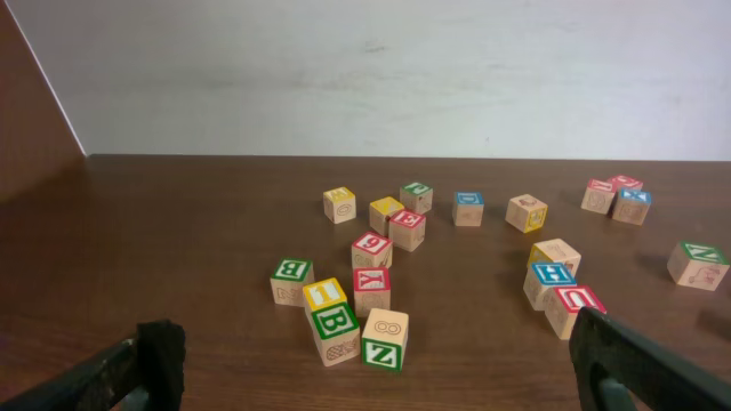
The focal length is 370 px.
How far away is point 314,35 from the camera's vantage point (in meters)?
0.538

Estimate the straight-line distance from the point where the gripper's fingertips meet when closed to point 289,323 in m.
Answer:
0.241

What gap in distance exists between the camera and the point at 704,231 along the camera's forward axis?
1.397 feet

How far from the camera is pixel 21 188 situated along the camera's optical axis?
0.548m

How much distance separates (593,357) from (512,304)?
27.2 centimetres

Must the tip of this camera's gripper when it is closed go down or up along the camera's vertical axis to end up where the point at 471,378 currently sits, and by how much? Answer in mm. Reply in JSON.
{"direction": "down", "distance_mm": 92}

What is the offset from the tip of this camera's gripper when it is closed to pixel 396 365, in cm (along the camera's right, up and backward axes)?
(2.4, -8.3, -17.5)

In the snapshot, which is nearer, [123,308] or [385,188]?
[123,308]

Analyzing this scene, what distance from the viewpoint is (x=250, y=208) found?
0.487 meters

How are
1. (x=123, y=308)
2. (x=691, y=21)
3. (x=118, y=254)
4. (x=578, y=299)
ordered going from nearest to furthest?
(x=578, y=299) → (x=123, y=308) → (x=118, y=254) → (x=691, y=21)

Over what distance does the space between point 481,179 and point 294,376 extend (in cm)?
39.0

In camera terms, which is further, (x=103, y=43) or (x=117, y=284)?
(x=103, y=43)

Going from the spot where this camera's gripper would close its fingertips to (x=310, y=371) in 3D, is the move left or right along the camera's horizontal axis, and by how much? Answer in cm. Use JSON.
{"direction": "left", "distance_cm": 4.1}

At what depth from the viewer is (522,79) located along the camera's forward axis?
54.7 centimetres

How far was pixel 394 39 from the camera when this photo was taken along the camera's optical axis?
532mm

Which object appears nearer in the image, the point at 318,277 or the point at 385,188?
the point at 318,277

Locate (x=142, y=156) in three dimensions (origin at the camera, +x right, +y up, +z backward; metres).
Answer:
(-0.392, 0.087, -0.647)

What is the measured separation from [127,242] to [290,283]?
0.774 feet

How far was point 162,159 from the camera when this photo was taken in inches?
24.99

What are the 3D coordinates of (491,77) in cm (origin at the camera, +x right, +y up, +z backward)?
(18.7, 19.2, -54.8)

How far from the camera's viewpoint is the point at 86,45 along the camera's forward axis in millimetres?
570

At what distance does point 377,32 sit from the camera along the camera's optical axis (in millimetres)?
530

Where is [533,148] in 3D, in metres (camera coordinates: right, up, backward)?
(0.273, 0.093, -0.599)

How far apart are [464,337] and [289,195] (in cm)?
30.9

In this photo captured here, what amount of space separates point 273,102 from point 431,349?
0.456 metres

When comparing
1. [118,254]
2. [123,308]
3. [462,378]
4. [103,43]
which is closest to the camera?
[462,378]

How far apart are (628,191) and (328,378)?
0.413 meters
